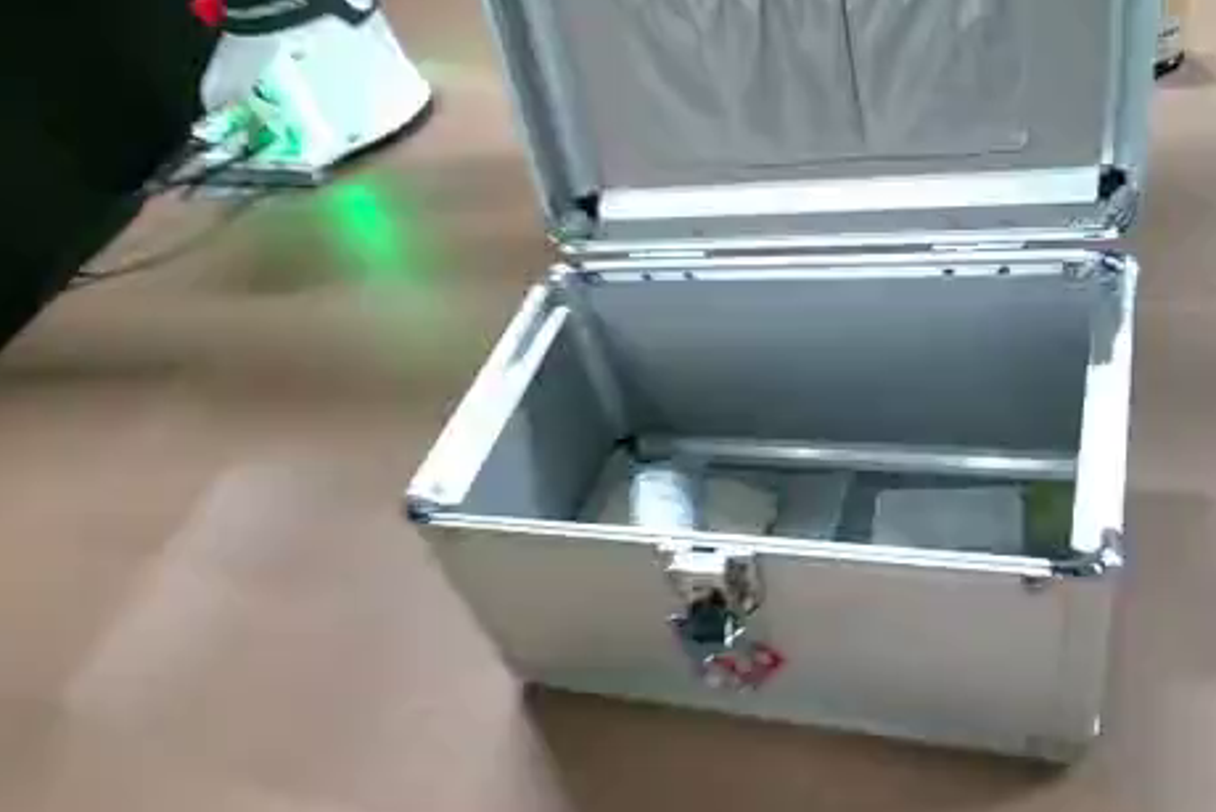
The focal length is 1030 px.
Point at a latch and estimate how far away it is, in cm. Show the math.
Pixel: (715, 583)
Opposite edges: (674, 629), (761, 604)
Apparent size = sqrt((761 - 674)^2 + (629 - 604)^2) = 91 px
Physical size ≈ 3.2 cm
Depth = focal length * physical size / apparent size = 1030 * 3.2 / 91 = 36.2 cm
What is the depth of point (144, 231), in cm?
92.4
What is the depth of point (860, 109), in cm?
41.2
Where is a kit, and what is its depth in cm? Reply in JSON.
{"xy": [781, 458], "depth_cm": 51.4}
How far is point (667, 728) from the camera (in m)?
0.438
